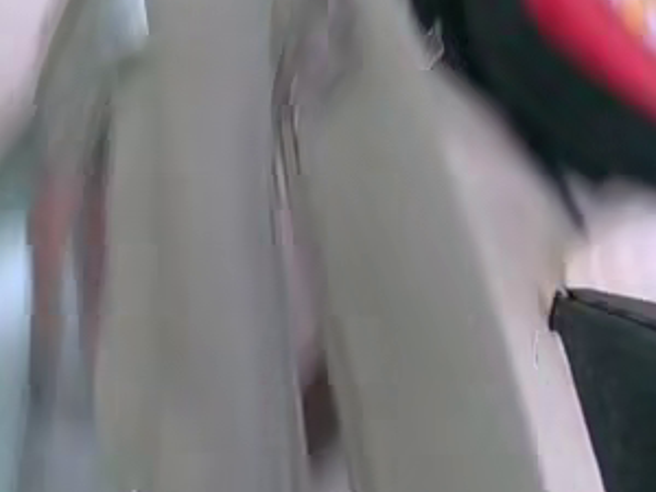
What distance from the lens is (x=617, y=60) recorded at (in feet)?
1.432

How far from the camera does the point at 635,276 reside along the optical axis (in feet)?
1.304

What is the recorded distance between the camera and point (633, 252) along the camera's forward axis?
1.324 feet

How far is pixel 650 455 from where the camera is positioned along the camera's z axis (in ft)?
0.291

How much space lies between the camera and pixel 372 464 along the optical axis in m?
0.118

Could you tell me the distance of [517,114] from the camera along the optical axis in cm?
45.1

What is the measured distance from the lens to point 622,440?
94mm

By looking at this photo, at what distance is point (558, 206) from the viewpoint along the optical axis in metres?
0.476

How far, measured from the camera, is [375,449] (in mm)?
120
